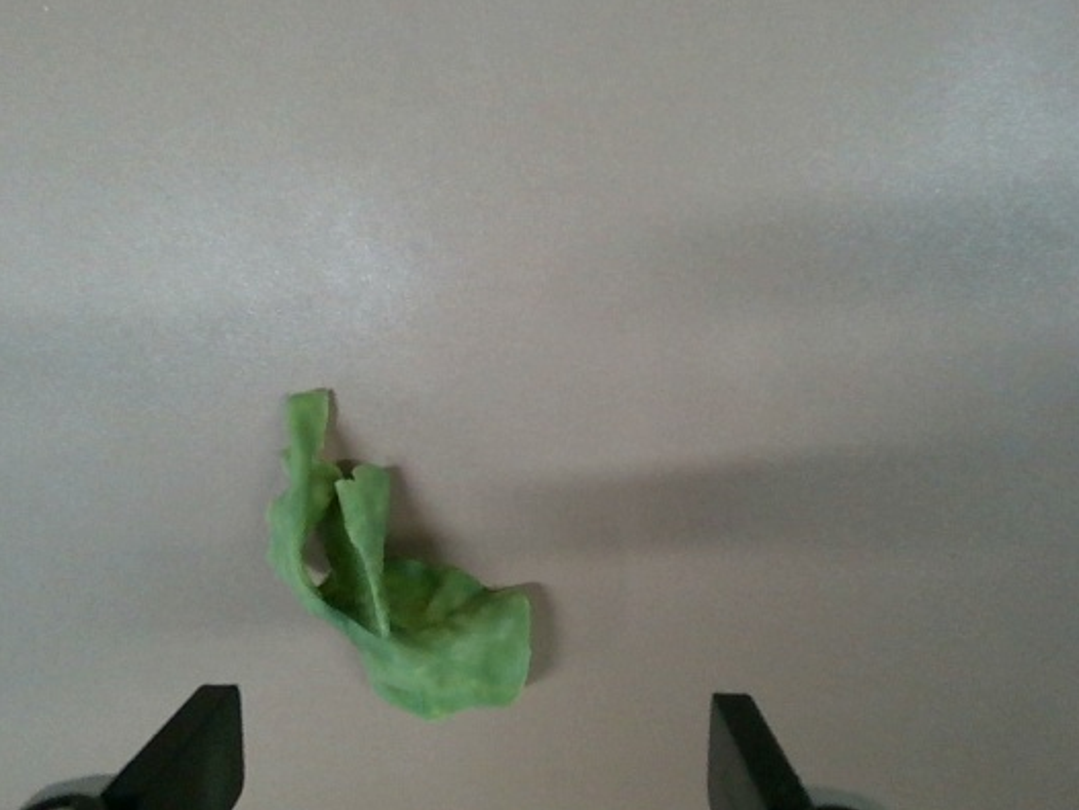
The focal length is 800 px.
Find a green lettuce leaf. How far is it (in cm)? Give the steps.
Position in the image: (442, 638)
Edges: (287, 475), (507, 702)
Size in pixels = √((507 - 287)² + (702 - 475)²) = 316 px
Actual size ≈ 10.9 cm
Depth = focal length · actual size / size in pixels = 800 · 10.9 / 316 = 27.6 cm
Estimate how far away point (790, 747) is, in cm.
29.8
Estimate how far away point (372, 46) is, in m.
0.259
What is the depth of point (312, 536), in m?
0.289
